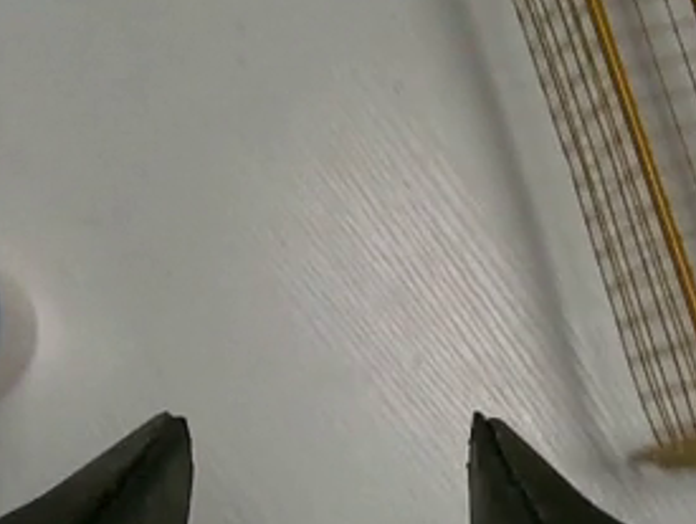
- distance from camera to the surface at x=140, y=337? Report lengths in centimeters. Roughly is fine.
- 39 cm.
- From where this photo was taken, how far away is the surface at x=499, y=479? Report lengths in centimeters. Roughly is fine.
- Roughly 12 cm from the viewpoint.
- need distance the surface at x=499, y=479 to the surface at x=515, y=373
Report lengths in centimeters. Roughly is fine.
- That's roughly 27 cm.
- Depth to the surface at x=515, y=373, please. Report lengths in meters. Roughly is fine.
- I'd say 0.38 m.
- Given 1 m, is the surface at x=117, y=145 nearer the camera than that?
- yes
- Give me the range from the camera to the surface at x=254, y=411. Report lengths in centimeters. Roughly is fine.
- I'd say 38 cm.
